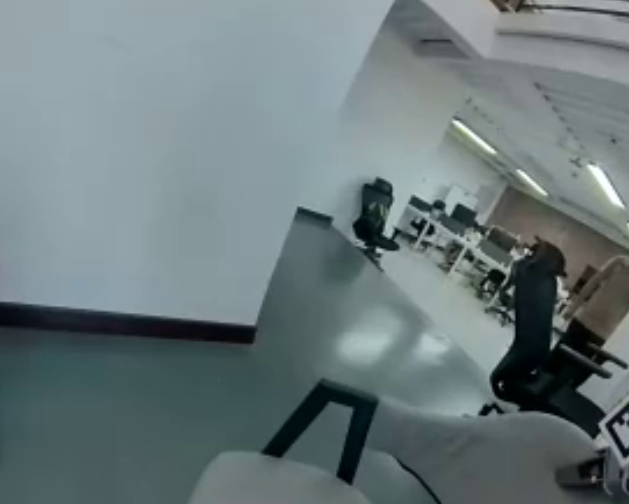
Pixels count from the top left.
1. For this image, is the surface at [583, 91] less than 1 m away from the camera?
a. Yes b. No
b
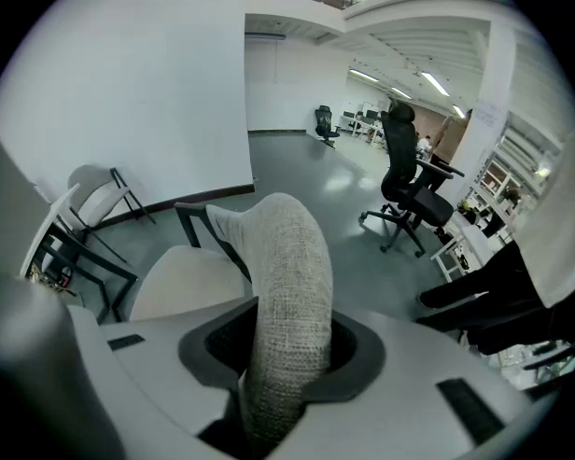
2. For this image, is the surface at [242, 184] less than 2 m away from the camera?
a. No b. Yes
b
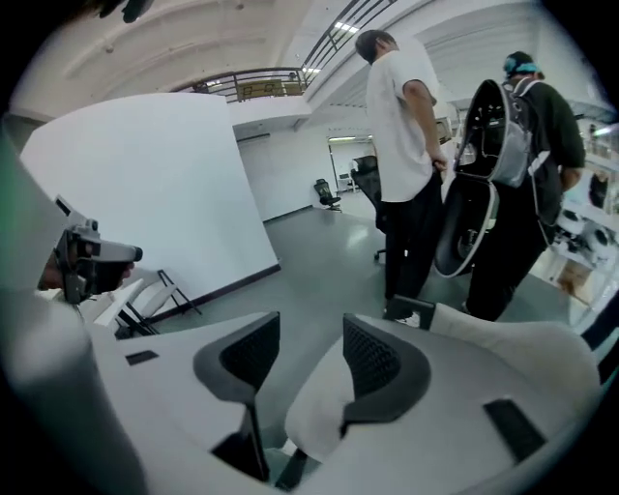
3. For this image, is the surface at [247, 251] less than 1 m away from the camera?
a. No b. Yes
a
